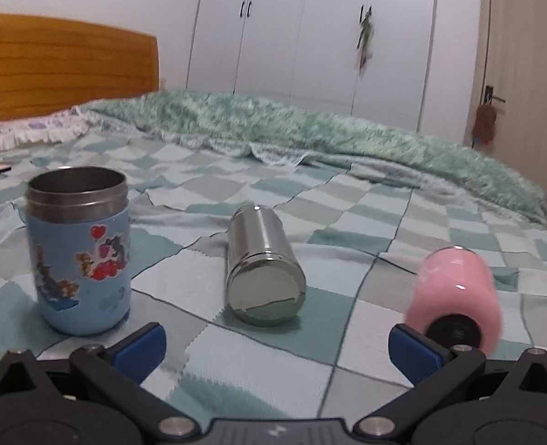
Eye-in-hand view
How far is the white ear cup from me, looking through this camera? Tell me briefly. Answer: I don't see a white ear cup.
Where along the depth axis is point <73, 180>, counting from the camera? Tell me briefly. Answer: Somewhere near 24.5 centimetres.
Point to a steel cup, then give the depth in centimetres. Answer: <261, 265>, 26.0 centimetres
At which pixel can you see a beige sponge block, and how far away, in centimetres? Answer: I can't find the beige sponge block in this picture.
